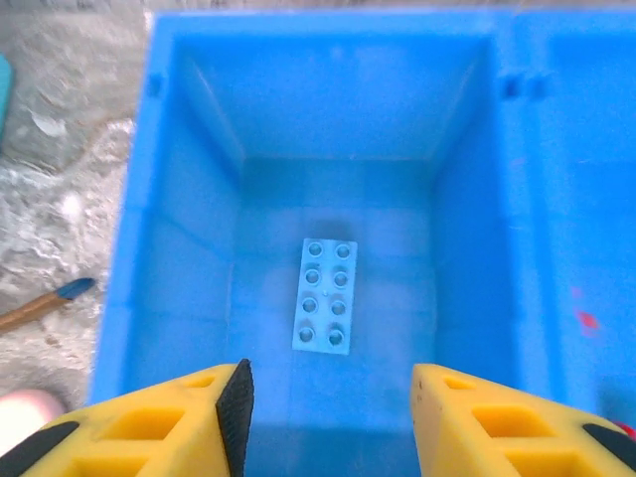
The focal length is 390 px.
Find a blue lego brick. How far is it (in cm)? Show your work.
Location: (328, 262)
Opposite edges: (320, 352), (331, 239)
Size in pixels = √((331 - 320)² + (352 - 239)²) = 114 px
True size ≈ 6.2 cm
Depth = focal length × true size / size in pixels = 390 × 6.2 / 114 = 21.2 cm
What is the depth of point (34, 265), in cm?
25.8
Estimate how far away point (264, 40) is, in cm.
16.2
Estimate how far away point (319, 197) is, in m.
0.256
